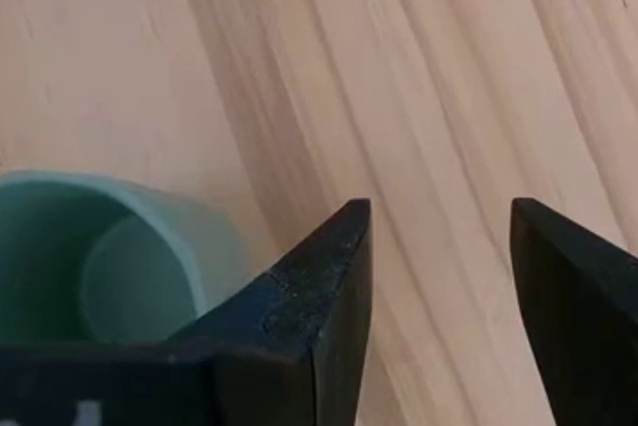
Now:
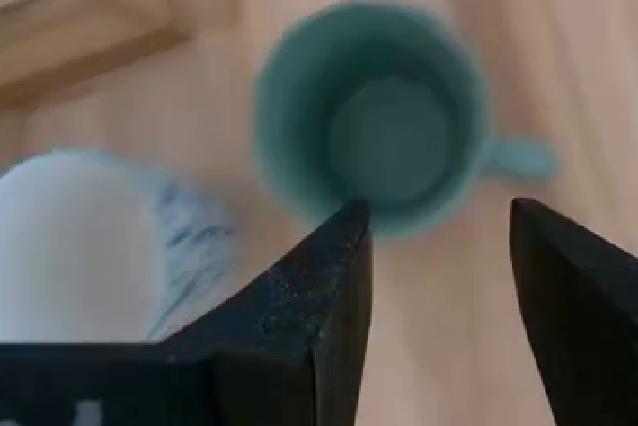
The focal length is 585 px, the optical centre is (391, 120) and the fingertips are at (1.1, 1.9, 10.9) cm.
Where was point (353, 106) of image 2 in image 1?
[95, 263]
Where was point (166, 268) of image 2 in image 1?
out of view
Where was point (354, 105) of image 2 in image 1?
[96, 260]
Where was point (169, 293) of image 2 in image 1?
out of view
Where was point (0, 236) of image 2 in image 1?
out of view
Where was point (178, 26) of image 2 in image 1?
out of view
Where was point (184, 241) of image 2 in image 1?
out of view
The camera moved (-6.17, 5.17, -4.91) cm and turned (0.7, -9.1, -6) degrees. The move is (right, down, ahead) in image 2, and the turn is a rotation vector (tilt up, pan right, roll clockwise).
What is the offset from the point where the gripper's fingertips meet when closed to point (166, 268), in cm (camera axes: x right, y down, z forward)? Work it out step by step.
Match in image 1: out of view, so can't triangulate
Depth ≈ 20.8 cm
Right of the camera = (x − centre x) × depth ÷ focal length = (166 − 391) × 20.8 ÷ 585 = -8.0 cm
Down from the camera = (y − centre y) × depth ÷ focal length = (268 − 120) × 20.8 ÷ 585 = 5.3 cm
From the fingertips = (right, down, depth) − fingertips = (-8.0, 5.3, 20.8) − (1.1, 1.9, 10.9) = (-9.1, 3.4, 9.9) cm
Would closing now pinch that exact spot? no
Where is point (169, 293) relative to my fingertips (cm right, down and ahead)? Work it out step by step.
Match in image 1: out of view, so can't triangulate
Depth ≈ 20.7 cm
Right of the camera = (x − centre x) × depth ÷ focal length = (169 − 391) × 20.7 ÷ 585 = -7.9 cm
Down from the camera = (y − centre y) × depth ÷ focal length = (293 − 120) × 20.7 ÷ 585 = 6.1 cm
From the fingertips = (right, down, depth) − fingertips = (-7.9, 6.1, 20.7) − (1.1, 1.9, 10.9) = (-9.0, 4.2, 9.8) cm
Would closing now pinch that exact spot? no
